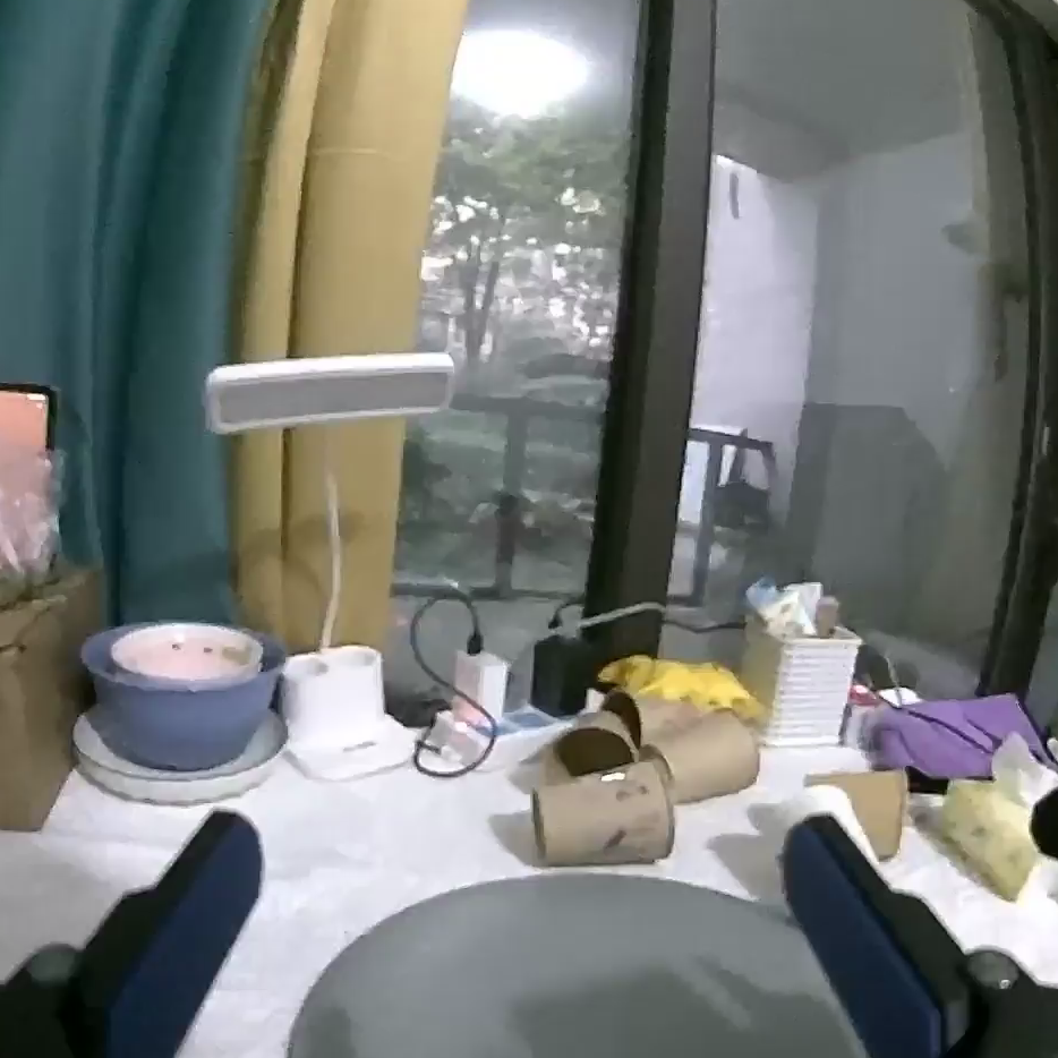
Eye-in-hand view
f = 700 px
To get the brown paper cup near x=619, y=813 over to the white basket near x=801, y=681, would it have to go right or left in the image?
right
Compared with the brown paper cup, is the white basket near x=801, y=681 closer to the camera or farther from it?
farther
